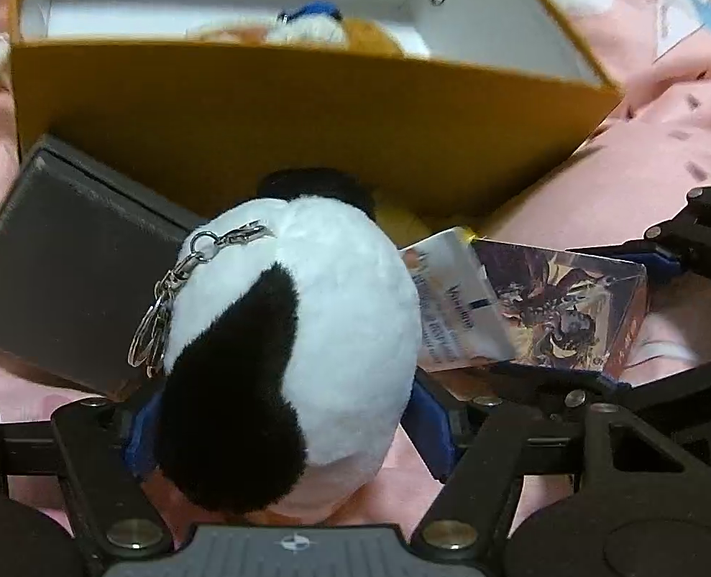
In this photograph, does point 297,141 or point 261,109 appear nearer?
point 261,109

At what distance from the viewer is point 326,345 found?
111mm

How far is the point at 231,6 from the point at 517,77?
22.7 cm

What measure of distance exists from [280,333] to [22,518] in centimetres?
6.4

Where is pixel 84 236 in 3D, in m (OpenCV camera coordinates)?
(-0.084, -0.015, 0.152)

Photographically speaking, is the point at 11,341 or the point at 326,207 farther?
the point at 11,341

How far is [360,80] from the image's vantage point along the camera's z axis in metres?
0.194

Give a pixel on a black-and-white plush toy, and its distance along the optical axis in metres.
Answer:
(292, 338), 0.110 metres

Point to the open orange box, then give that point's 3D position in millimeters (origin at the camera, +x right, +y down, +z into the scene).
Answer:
(313,116), at (-16, -67, 203)

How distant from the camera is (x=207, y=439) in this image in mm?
109

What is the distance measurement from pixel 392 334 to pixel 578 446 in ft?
0.156

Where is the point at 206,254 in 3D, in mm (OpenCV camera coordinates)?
(-34, -8, 121)

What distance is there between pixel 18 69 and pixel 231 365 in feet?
0.380

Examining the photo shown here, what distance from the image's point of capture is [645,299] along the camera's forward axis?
0.634ft

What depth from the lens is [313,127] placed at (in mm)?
209

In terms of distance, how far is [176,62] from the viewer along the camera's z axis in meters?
0.154

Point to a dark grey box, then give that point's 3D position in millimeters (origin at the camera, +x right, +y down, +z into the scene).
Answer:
(62,288), at (-95, 1, 157)

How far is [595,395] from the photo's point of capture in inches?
6.16

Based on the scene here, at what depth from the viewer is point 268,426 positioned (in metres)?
0.108

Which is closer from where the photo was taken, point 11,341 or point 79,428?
point 79,428
